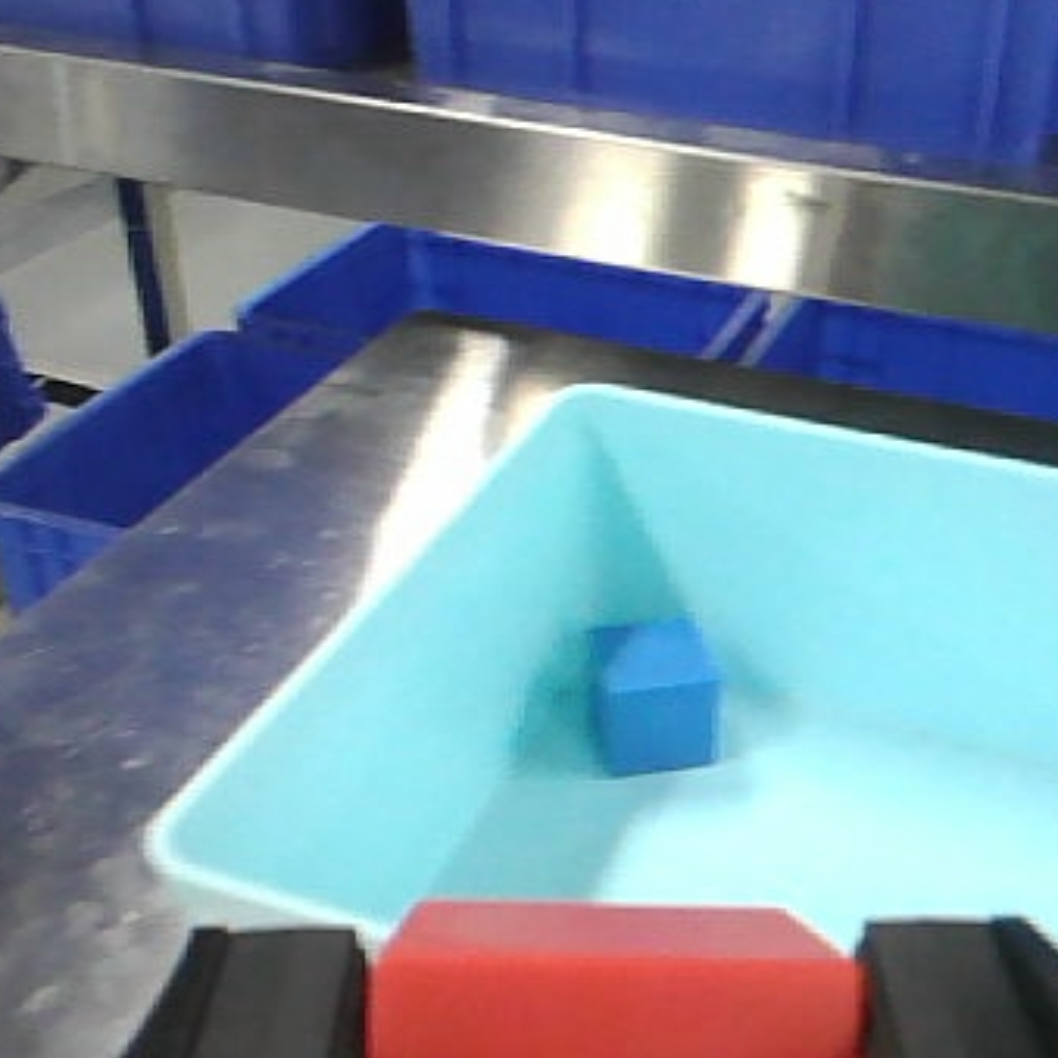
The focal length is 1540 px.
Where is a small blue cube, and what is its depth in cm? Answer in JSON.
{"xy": [653, 688], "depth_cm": 45.9}
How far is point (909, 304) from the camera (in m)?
0.67
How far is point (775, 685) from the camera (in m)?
0.51
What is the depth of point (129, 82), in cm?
76.5
